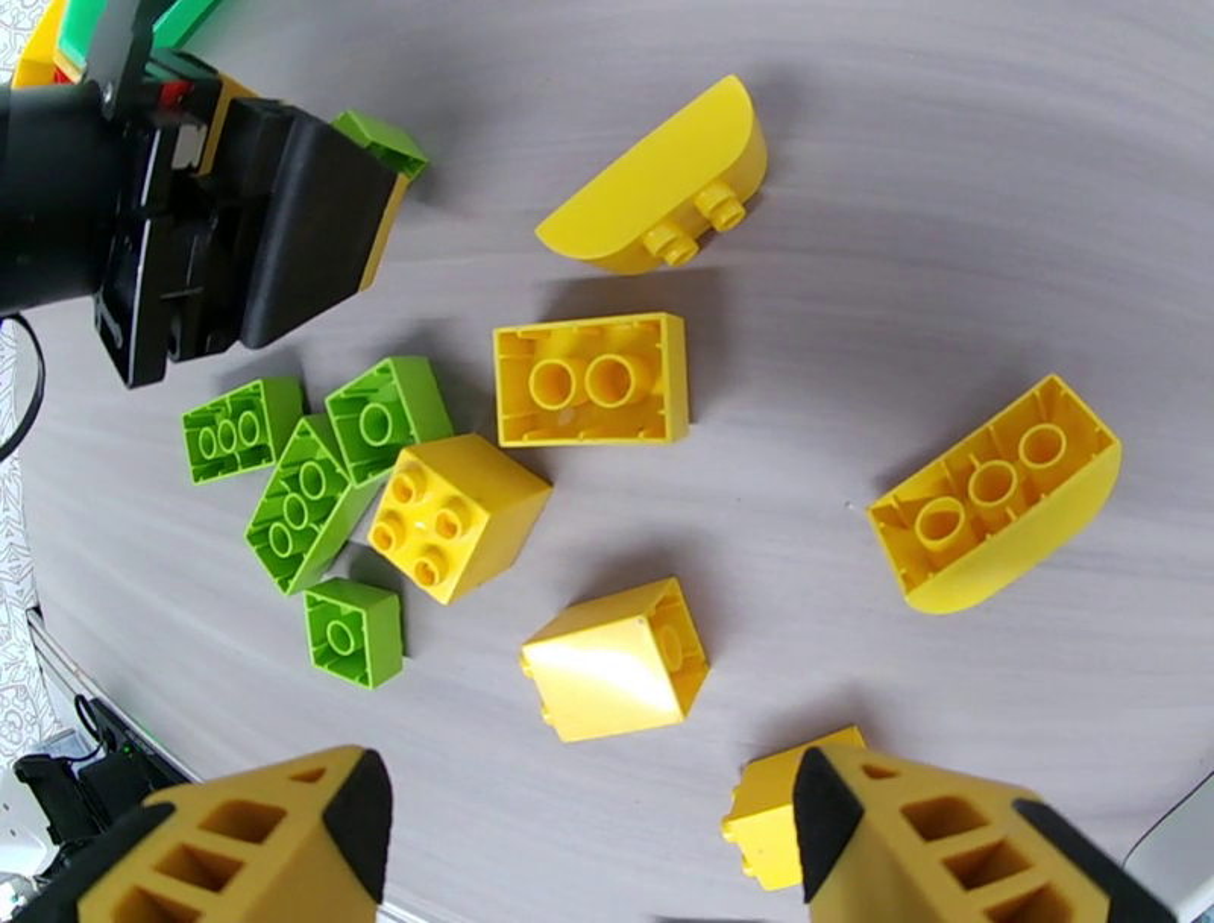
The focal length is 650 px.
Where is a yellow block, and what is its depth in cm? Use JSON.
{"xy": [616, 665], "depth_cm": 15.9}
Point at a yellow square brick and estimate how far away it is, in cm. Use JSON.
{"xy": [457, 513], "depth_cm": 15.8}
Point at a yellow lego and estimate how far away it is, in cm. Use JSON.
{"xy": [1014, 492], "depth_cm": 12.3}
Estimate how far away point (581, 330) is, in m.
0.162
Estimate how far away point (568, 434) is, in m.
0.167
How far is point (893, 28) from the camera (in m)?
0.135
